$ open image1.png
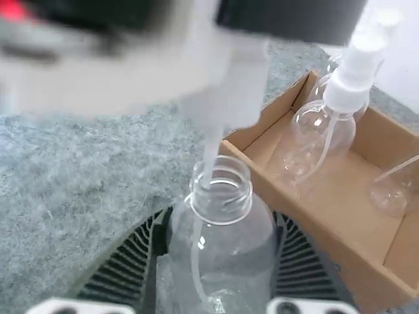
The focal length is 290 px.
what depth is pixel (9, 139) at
10.8 inches.
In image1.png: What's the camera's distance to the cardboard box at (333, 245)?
8.8 inches.
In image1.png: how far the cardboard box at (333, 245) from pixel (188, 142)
6.8 inches.
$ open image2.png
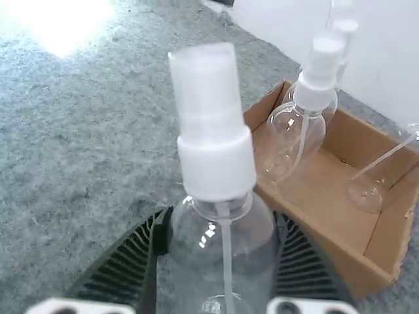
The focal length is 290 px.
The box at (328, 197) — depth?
12.8 inches.
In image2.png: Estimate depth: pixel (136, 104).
14.5 inches.
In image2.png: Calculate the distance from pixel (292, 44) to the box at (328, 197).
13.3 inches.
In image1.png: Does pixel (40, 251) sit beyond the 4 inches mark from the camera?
Yep.
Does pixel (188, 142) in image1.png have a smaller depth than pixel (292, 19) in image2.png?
Yep.
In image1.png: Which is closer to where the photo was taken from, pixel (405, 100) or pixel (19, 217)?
Pixel (19, 217).
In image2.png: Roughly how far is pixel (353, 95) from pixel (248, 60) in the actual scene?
7.4 inches.
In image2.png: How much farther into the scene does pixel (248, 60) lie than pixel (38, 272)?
11.8 inches.
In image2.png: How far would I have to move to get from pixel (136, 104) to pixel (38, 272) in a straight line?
8.5 inches.
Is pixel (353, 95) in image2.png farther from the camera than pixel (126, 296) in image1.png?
Yep.
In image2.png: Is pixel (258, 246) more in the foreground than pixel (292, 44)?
Yep.
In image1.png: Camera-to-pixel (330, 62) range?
19.5 inches.
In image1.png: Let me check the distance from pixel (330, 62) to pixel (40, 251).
19.0 inches.
